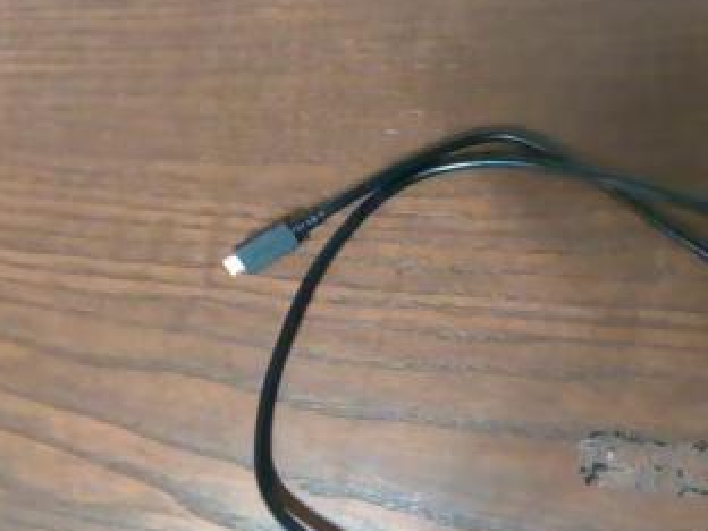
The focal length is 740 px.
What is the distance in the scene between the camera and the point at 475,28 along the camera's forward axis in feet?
0.803

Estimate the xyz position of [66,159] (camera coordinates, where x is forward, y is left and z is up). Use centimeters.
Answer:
(28.0, 11.0, 4.0)

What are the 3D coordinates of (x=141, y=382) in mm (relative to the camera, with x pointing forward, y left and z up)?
(259, 75, -42)

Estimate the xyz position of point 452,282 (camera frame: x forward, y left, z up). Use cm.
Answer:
(23.5, -3.1, -0.6)

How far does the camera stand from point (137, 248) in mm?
267

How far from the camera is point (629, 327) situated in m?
0.219

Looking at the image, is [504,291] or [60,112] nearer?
[504,291]

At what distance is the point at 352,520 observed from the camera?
233 mm

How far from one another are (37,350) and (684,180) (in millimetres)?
230

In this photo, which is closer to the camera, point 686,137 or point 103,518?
point 686,137

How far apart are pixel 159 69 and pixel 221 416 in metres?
0.130

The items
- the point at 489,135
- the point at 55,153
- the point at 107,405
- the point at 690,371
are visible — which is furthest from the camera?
the point at 55,153

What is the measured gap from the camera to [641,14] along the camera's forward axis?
0.231 metres

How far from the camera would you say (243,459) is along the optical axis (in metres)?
0.245

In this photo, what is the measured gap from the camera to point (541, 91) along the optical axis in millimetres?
236

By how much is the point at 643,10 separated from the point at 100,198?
0.197 m

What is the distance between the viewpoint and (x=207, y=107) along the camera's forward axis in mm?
267

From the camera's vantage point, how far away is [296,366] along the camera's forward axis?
0.245m

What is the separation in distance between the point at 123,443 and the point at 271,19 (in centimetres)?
16.0

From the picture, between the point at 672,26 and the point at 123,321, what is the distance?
0.679 ft

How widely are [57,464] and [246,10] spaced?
179 millimetres

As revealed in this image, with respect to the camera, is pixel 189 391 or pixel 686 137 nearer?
pixel 686 137

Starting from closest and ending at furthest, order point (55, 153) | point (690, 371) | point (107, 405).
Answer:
point (690, 371)
point (107, 405)
point (55, 153)
